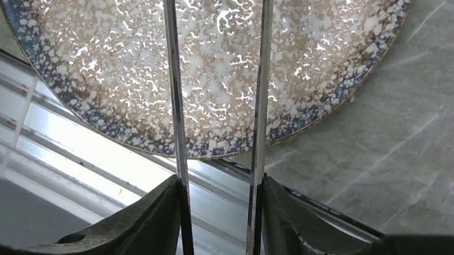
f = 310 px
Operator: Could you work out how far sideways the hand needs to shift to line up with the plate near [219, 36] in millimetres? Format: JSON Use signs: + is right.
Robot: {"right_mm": -4}
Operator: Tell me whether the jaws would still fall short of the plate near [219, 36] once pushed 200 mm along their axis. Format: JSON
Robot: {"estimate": false}
